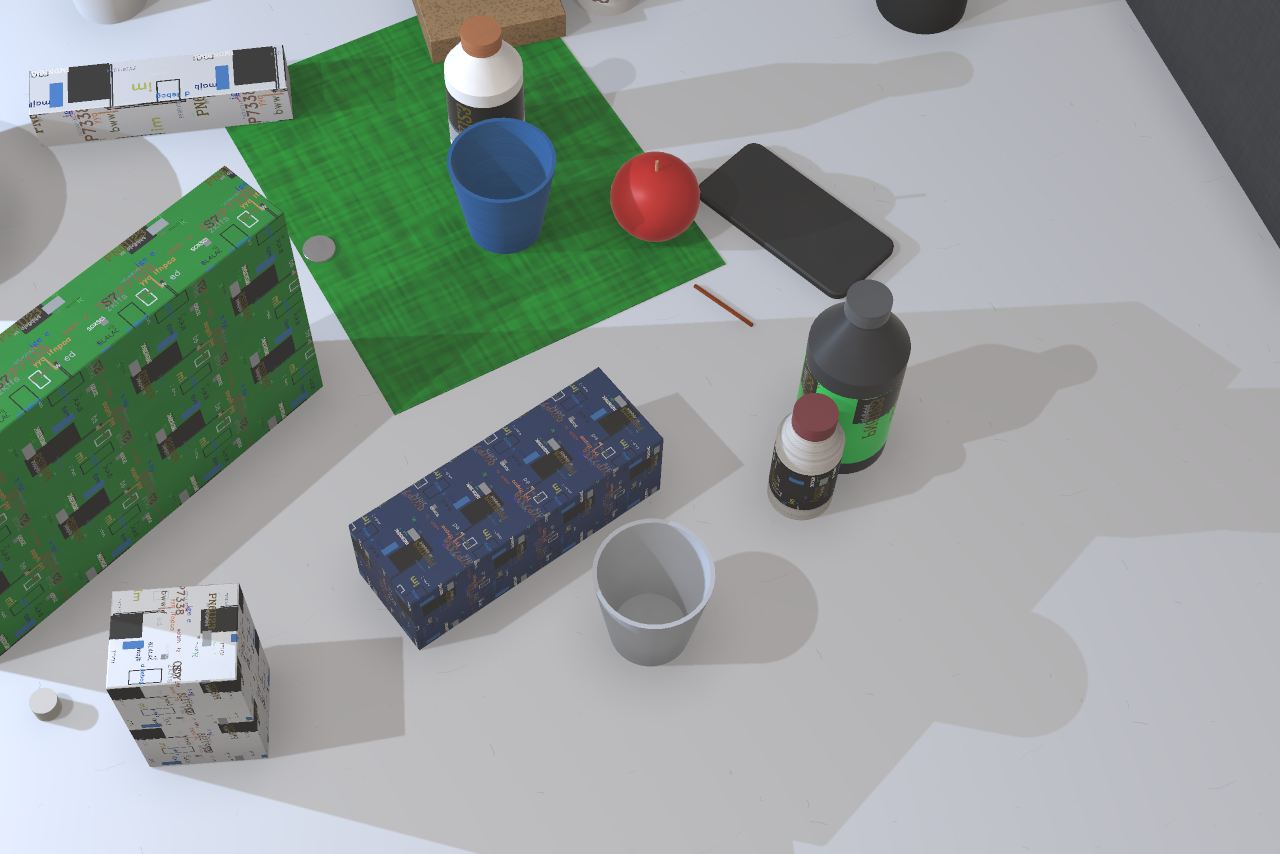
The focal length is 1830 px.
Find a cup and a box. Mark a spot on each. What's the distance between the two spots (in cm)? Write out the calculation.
Cup: pixel (652, 588), depth ≈ 123.5 cm
Box: pixel (507, 506), depth ≈ 119.6 cm
Offset across the image ≈ 11.1 cm
Depth offset = 123.5 - 119.6 = 3.9 cm
Distance = √(offset across the image² + depth offset²) = √(11.1² + 3.9²) = 11.8 cm
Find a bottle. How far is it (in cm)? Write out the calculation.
Position in the image: (859, 368)
Edges: (803, 362), (900, 388)
Apparent size = √((900 - 803)² + (388 - 362)²) = 100 px
Actual size ≈ 6.6 cm
Depth = focal length × actual size / apparent size = 1830 × 6.6 / 100 = 120.8 cm
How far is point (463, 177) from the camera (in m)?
1.369
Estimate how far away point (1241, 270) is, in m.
1.399
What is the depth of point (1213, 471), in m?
1.306
